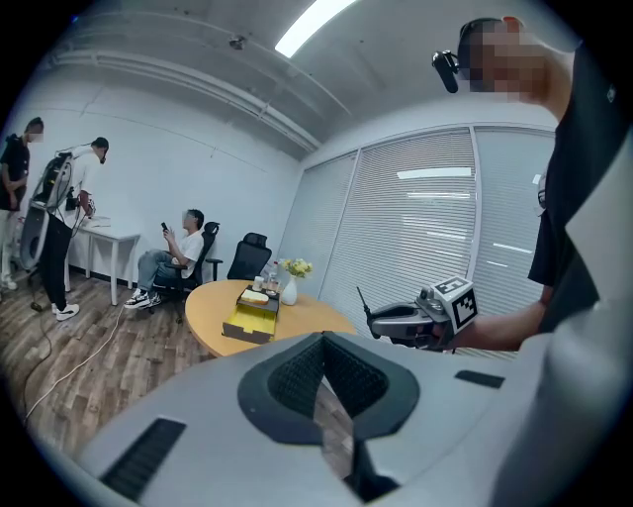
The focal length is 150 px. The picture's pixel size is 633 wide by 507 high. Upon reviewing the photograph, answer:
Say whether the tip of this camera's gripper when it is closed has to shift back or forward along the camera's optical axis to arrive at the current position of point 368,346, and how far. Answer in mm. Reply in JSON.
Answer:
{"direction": "back", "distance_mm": 32}

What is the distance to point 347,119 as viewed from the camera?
1746mm

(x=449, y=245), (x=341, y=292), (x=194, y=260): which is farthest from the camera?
(x=194, y=260)

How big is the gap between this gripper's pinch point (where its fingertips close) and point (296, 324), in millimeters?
715

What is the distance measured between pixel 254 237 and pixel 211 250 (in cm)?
68.3

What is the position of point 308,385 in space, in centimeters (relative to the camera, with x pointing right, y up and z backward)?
(-0.6, -8.1, -7.5)

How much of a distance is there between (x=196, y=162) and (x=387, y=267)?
259.6cm

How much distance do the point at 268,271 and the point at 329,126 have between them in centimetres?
262.7

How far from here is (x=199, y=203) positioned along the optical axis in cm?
164.9

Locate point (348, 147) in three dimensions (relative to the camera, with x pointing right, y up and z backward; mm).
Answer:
(384, 1345, -1614)

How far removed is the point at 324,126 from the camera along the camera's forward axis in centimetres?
214.3

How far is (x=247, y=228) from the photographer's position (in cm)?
208.9

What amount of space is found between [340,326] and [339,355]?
2.902 feet

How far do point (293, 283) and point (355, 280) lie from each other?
0.527 metres

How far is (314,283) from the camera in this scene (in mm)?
1550

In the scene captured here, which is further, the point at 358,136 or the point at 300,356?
the point at 358,136

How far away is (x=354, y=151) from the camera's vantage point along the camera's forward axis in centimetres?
149.5

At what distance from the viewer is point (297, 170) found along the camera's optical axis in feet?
7.987

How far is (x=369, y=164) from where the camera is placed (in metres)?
1.327

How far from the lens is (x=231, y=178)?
6.081 ft

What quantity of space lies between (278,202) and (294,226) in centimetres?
57.4

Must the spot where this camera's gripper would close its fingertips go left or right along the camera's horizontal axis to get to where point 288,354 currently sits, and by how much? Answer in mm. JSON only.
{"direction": "left", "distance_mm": 24}

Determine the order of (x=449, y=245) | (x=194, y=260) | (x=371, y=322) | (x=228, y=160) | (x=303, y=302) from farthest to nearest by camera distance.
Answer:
(x=228, y=160), (x=194, y=260), (x=303, y=302), (x=449, y=245), (x=371, y=322)

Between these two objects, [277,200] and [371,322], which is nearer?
[371,322]

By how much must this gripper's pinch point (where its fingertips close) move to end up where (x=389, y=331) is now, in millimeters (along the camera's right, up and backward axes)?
(108, -72, -104)

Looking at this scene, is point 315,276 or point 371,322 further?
point 315,276

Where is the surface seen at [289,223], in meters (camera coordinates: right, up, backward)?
(-0.439, 0.478, -2.239)
